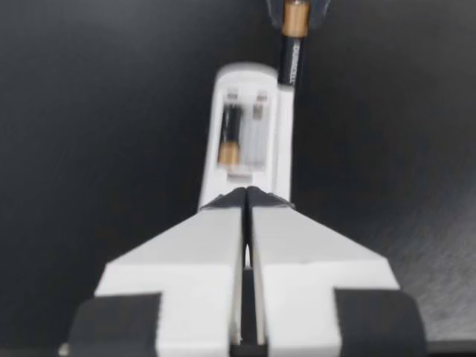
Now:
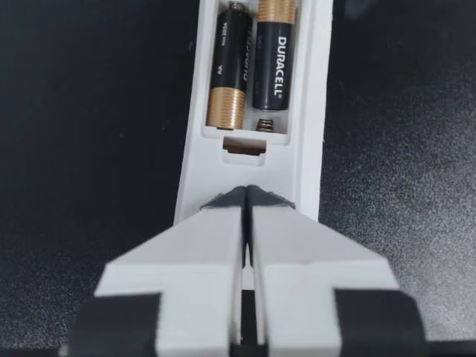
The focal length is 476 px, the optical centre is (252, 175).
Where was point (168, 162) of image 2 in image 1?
[192, 194]
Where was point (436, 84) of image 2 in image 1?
[361, 144]
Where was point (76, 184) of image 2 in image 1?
[132, 209]
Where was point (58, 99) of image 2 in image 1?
[123, 158]
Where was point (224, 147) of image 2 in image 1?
[228, 175]
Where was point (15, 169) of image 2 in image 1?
[93, 201]
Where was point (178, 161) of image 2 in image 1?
[198, 193]
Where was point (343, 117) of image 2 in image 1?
[303, 165]
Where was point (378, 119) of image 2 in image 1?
[326, 165]
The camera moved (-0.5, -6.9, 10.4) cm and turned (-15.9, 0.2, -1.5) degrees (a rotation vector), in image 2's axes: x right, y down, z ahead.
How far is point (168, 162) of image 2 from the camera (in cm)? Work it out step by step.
In image 1: (192, 194)
Lens distortion: small
Corrected for the turn = (192, 194) rotated by (15.9, -0.2, 1.5) degrees = (190, 58)
Shift in y = 58 - 162 = -104 px
Pixels from centre = 58 - 175 = -117 px
Depth = (focal length · move down - pixels from centre · move ahead) / shift = (476 · (-6.9) - (-117) · 10.4) / (-104) = (-3284.4 - (-1216.8)) / (-104) = -2067.6 / (-104) = 19.9 cm
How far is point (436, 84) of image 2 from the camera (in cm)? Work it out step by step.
In image 1: (361, 144)
Lens distortion: small
Corrected for the turn = (361, 144) rotated by (15.9, -0.2, 1.5) degrees = (368, 8)
Shift in y = 8 - 84 = -76 px
Pixels from centre = 8 - 175 = -167 px
Depth = (focal length · move down - pixels from centre · move ahead) / shift = (476 · (-6.9) - (-167) · 10.4) / (-76) = (-3284.4 - (-1736.8)) / (-76) = -1547.6 / (-76) = 20.4 cm
